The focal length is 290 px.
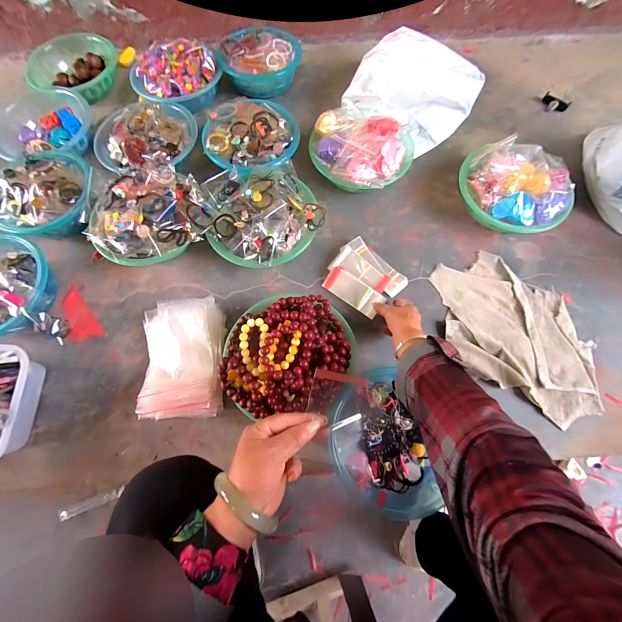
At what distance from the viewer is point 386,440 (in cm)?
50.2

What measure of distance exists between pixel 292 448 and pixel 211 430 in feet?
1.007

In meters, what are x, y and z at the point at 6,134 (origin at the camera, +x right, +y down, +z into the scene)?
(-0.752, -0.436, 0.710)

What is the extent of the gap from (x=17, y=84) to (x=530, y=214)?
1.440 metres

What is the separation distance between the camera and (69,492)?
2.344 feet

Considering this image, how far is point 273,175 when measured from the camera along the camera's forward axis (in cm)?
60.4

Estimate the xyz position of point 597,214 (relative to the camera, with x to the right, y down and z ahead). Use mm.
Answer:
(685, -230, 688)

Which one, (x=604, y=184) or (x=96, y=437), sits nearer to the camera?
(x=96, y=437)

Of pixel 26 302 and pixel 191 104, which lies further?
pixel 191 104

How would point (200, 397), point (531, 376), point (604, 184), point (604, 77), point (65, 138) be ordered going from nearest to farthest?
point (200, 397)
point (531, 376)
point (604, 184)
point (65, 138)
point (604, 77)

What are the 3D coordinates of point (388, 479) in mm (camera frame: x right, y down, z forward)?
(134, 292, 497)

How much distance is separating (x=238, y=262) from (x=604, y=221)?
85.8 centimetres

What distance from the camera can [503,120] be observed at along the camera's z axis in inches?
31.83

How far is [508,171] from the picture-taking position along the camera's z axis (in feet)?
2.016

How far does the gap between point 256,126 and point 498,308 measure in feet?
2.202

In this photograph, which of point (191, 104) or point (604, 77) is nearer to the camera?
point (191, 104)

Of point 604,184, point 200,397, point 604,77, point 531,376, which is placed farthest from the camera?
point 604,77

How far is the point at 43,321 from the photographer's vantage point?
56.0 cm

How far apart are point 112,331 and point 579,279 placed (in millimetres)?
1029

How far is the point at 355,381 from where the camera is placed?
1.051 ft

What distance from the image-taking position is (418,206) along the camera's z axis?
705 millimetres

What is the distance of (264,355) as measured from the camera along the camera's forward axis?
434 mm

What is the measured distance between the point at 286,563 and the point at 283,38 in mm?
1328
